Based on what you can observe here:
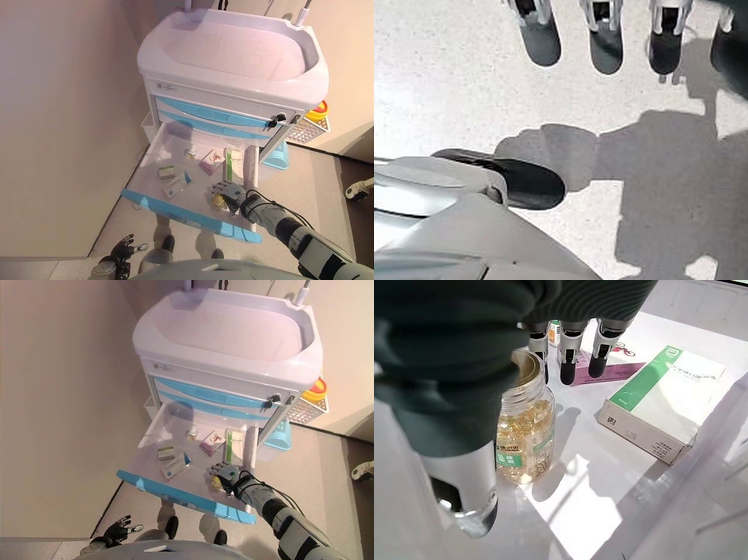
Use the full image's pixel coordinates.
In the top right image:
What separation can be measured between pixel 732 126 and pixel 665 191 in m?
0.181

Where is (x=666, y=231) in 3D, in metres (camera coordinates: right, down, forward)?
(0.193, 0.169, 0.702)

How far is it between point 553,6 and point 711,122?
1.123ft

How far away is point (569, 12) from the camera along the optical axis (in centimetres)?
69.0

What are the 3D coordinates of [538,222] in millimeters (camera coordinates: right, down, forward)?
(-38, 139, 673)

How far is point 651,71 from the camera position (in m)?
0.709

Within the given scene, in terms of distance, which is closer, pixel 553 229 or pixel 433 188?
pixel 433 188

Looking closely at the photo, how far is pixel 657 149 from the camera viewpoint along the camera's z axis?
704 mm

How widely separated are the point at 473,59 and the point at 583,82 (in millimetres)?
173

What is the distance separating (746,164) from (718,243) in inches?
6.38

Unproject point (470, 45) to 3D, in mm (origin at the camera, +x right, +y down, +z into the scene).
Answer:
(-131, -140, 657)

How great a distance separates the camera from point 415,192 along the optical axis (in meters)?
0.255

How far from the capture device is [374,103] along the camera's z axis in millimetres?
633

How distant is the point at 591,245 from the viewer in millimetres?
685

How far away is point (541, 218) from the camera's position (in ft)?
2.213

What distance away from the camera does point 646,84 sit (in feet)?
2.316

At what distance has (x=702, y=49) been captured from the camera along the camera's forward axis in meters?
0.722

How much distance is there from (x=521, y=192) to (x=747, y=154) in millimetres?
434

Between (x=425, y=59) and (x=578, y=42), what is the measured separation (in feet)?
0.765

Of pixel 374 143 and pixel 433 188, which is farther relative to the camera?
pixel 374 143

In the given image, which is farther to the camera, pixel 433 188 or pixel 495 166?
pixel 495 166
